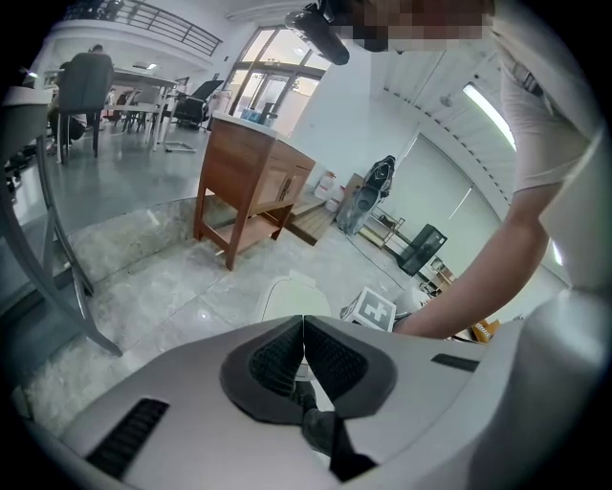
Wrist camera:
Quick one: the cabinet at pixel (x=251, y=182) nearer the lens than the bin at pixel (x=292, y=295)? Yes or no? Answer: No
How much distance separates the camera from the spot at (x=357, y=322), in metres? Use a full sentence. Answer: The z-distance from the camera to the spot at (x=357, y=322) is 0.179 m.
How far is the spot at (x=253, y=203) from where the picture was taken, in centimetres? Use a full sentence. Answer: Along the camera's viewing axis, the spot at (x=253, y=203) is 62.6 cm out.
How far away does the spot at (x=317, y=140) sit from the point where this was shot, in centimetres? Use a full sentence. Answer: The range from the camera to the spot at (x=317, y=140) is 267.8 cm.
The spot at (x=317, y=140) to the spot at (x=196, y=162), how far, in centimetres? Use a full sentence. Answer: Measured point to point, the spot at (x=317, y=140) and the spot at (x=196, y=162) are 250.7 cm apart.
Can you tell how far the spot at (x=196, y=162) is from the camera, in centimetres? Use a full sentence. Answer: In camera coordinates, the spot at (x=196, y=162) has a depth of 115.9 cm.
